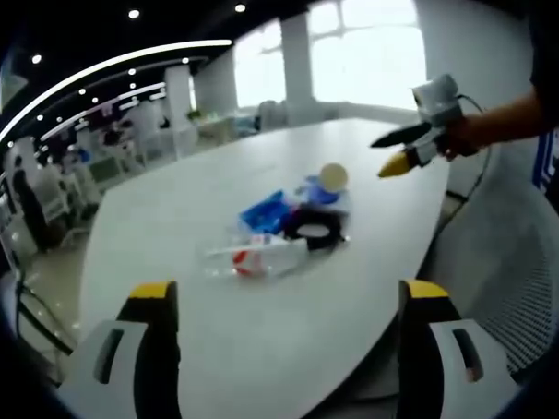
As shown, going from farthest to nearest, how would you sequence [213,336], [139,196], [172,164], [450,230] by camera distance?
[172,164], [139,196], [450,230], [213,336]

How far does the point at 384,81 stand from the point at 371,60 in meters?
0.346

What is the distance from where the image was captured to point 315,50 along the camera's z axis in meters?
2.237

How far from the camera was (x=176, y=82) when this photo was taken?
408.4 centimetres

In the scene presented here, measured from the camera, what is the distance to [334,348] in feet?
0.609

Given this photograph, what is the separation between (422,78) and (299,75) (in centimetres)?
194.8

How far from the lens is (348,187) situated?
52.6 cm

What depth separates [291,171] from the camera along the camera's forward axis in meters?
0.664

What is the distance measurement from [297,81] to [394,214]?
3.166 metres

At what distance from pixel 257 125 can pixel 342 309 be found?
107.85 inches

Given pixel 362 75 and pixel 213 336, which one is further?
pixel 362 75

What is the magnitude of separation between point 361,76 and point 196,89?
529.3 cm

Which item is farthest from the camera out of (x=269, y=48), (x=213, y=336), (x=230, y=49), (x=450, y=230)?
(x=230, y=49)

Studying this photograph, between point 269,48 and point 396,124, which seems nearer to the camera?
point 396,124

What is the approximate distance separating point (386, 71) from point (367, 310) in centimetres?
268.7

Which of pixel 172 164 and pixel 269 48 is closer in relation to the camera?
pixel 172 164

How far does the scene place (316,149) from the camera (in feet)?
2.895

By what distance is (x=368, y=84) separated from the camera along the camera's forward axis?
2014mm

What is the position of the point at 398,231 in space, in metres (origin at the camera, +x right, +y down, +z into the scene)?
(0.240, 0.046, 0.346)

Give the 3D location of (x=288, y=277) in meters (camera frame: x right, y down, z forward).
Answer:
(0.013, 0.106, 0.293)

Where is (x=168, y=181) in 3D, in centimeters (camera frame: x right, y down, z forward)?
(-46.5, -11.3, 71.9)

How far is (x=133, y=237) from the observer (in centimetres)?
40.5

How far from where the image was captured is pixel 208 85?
4653 mm
